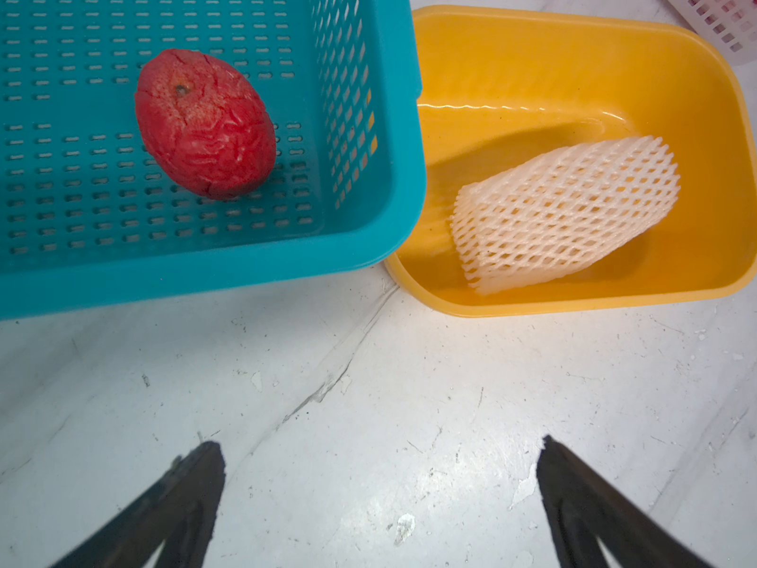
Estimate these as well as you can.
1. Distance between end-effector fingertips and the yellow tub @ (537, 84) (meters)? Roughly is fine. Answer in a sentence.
The Euclidean distance from the gripper fingertips to the yellow tub @ (537, 84) is 0.25 meters.
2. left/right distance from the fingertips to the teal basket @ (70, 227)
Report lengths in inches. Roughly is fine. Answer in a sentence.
Centering the tool tip on the teal basket @ (70, 227) calls for a sideways translation of 8 inches left.
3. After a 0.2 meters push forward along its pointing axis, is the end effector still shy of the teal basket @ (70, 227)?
No
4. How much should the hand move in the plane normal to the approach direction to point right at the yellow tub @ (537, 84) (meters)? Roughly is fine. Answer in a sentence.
The sideways and vertical offset from the gripper's axis to the yellow tub @ (537, 84) is 0.11 meters right and 0.10 meters up.
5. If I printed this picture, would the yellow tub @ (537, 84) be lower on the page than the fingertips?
No.
